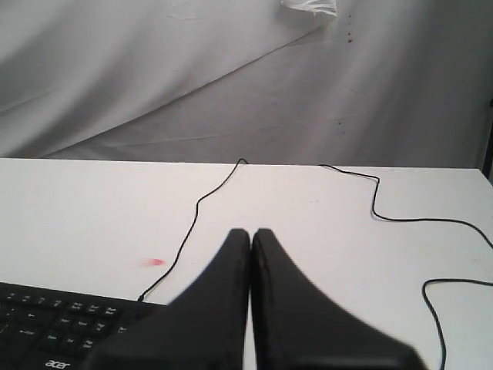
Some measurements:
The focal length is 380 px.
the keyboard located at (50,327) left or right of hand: left
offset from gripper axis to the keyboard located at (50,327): 18.6 cm left / 19.6 cm down
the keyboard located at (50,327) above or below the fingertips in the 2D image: below
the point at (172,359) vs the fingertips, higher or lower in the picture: lower
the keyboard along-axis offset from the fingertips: 19.2 cm
